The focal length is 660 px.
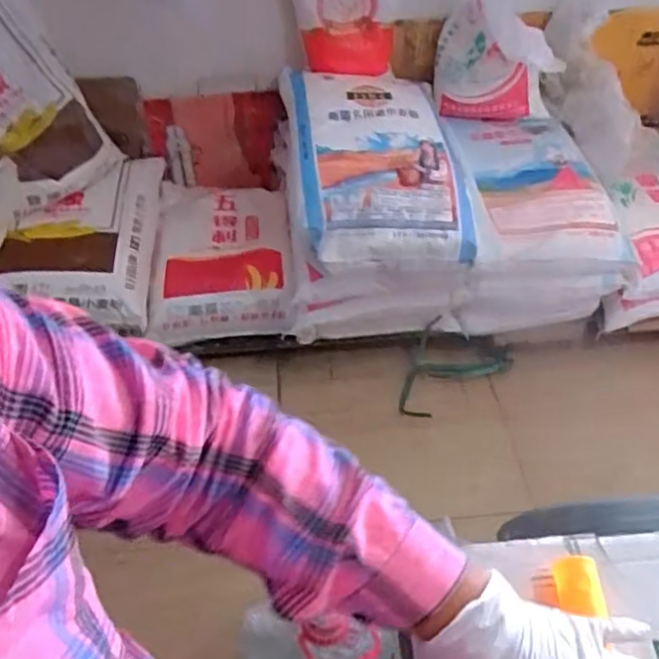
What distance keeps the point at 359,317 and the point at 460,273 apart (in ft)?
0.945

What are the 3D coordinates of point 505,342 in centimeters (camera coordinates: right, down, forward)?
(47.7, 3.6, 179.1)

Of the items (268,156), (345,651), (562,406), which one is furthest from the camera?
(268,156)

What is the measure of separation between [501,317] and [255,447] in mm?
1436

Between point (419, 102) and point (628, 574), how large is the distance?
146.3cm

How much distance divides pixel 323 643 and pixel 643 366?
1149 mm

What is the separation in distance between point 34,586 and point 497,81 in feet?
5.797

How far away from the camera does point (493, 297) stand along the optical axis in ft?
5.483

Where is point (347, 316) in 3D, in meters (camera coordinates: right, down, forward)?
(0.046, -0.034, 1.670)

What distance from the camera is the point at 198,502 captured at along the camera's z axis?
0.384 metres

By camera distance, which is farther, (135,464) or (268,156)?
(268,156)

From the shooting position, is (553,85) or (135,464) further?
(553,85)

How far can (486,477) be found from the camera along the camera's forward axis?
5.147 feet

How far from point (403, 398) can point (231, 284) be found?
0.550 m

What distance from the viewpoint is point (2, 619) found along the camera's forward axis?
0.227 m

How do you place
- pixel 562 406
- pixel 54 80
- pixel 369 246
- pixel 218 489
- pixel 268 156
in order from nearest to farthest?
pixel 218 489 < pixel 369 246 < pixel 562 406 < pixel 54 80 < pixel 268 156

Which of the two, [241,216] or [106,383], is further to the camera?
[241,216]

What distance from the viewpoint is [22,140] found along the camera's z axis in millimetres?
1784

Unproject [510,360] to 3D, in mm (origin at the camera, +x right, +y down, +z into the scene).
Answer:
(480, 83, 1755)

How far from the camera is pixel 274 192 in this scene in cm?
205.6

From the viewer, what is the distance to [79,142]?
71.25 inches

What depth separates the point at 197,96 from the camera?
2002mm

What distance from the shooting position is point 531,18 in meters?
1.807
